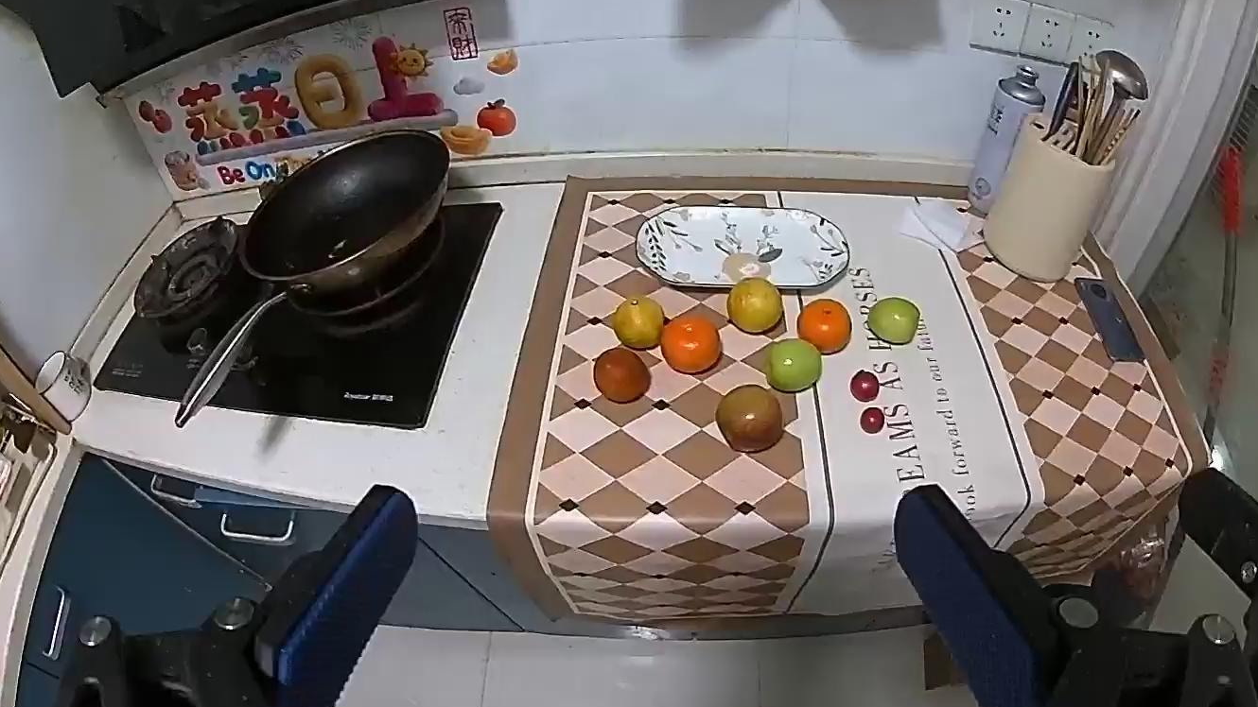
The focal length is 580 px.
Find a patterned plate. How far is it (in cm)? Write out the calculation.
Location: (802, 246)
Edge pixels: (635, 243), (851, 252)
Apparent size = √((851 - 635)² + (252 - 243)²) = 216 px
True size ≈ 28.3 cm
Depth = focal length · true size / apparent size = 580 · 28.3 / 216 = 76.0 cm
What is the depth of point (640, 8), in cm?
70.1
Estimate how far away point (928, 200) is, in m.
0.83
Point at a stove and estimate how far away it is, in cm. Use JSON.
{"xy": [386, 378], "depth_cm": 63.9}
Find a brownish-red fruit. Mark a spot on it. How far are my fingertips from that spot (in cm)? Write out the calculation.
Where the fingertips would meet: pixel (652, 470), depth ≈ 13.1 cm
Brownish-red fruit: pixel (747, 418), depth ≈ 53.4 cm
Ahead = object depth - fingertip depth = 53.4 - 13.1 = 40.3 cm
Right of the fingertips ≈ 8.8 cm
Down from the fingertips ≈ 5.8 cm
Distance = √(ahead² + right² + down²) = √(40.3² + 8.8² + 5.8²) = 41.7 cm
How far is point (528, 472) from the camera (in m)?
0.56
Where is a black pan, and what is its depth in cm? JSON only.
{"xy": [348, 208], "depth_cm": 75.9}
